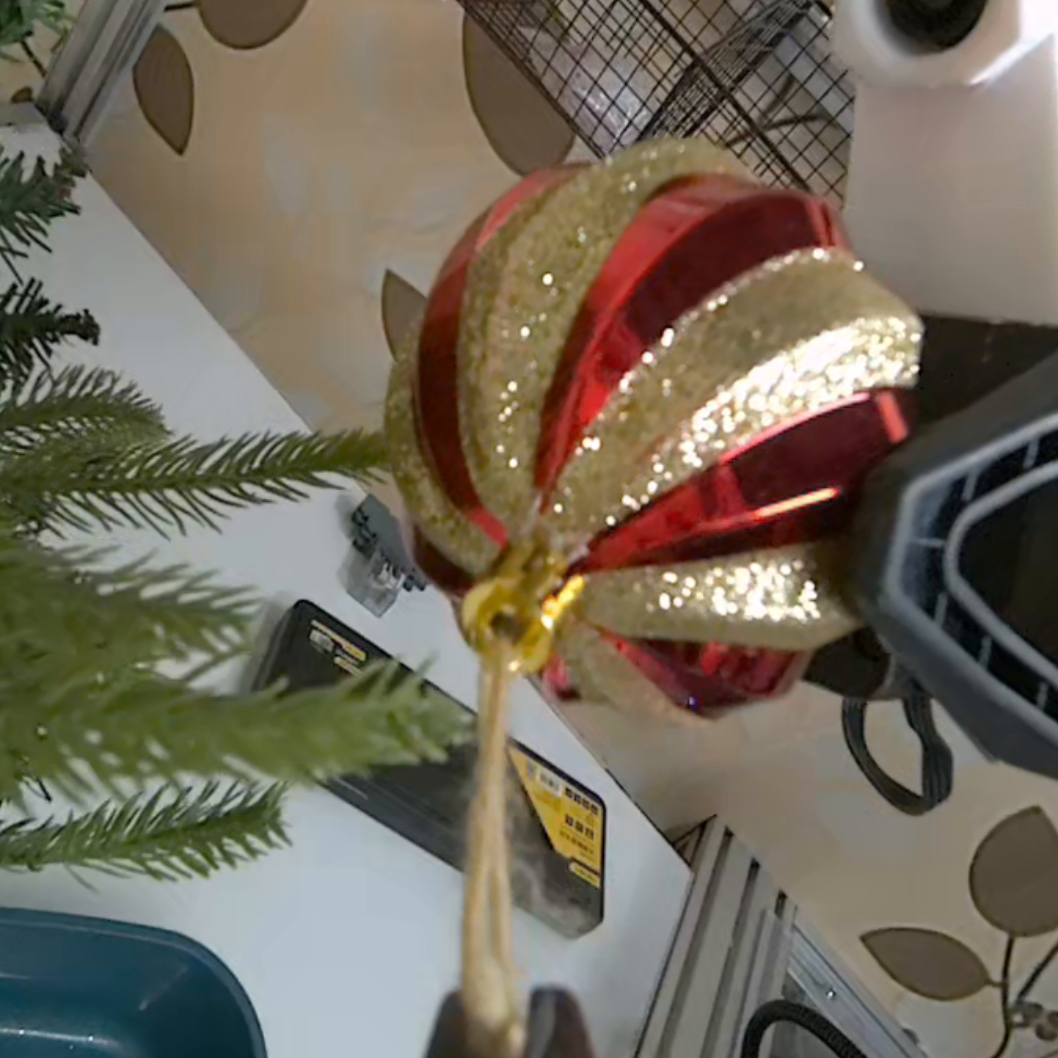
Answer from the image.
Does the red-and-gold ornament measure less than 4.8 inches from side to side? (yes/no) Yes
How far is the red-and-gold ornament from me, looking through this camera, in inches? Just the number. 5.3
